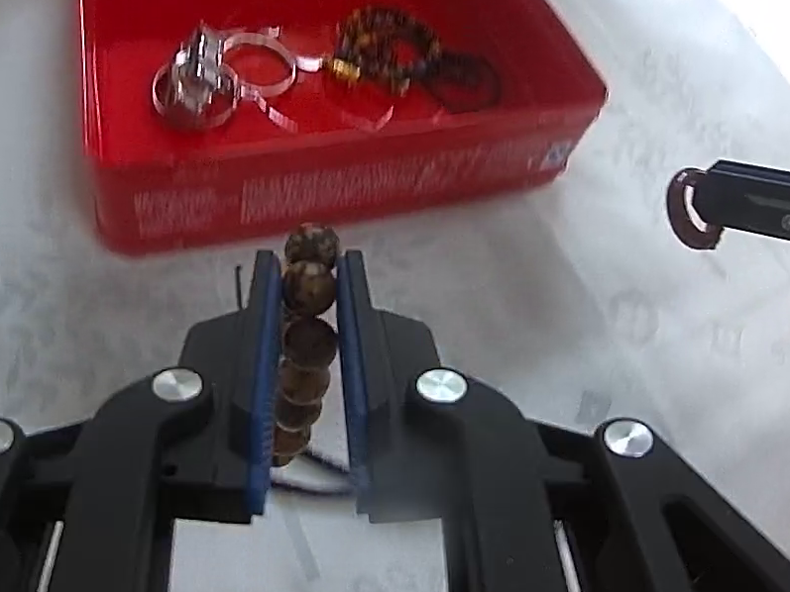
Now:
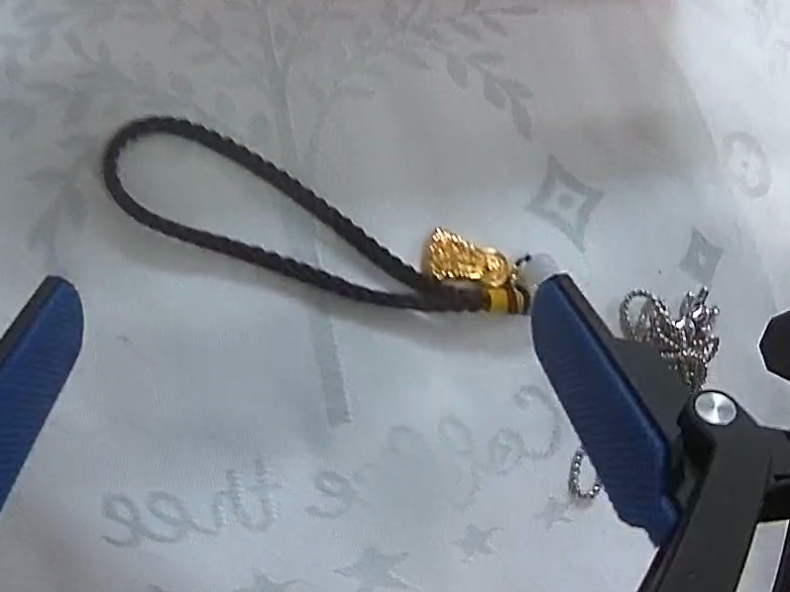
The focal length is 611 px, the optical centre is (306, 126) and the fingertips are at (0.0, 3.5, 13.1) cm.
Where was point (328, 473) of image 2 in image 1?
out of view
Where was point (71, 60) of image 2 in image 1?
[74, 346]
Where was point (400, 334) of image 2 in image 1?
[349, 515]
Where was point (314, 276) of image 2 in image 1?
[282, 484]
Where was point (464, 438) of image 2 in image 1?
[407, 577]
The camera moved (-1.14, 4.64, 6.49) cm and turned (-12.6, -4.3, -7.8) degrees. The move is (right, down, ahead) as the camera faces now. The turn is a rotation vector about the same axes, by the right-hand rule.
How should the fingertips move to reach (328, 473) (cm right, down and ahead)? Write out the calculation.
In image 1: out of view, so can't triangulate
Depth by eye: about 14.3 cm
Right of the camera: about 0.6 cm
Down from the camera: about 9.2 cm
Offset = (right, down, depth) - fingertips = (0.6, 9.2, 14.3) - (0.0, 3.5, 13.1) = (0.6, 5.7, 1.2) cm
Between the fingers? no
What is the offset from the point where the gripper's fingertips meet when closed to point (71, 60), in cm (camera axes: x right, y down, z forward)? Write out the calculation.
In image 1: (74, 346)
Lens distortion: too large to triangulate
Depth by eye: about 18.6 cm
Right of the camera: about -7.6 cm
Down from the camera: about -2.1 cm
Offset = (right, down, depth) - fingertips = (-7.6, -2.1, 18.6) - (0.0, 3.5, 13.1) = (-7.6, -5.6, 5.5) cm
Between the fingers? no
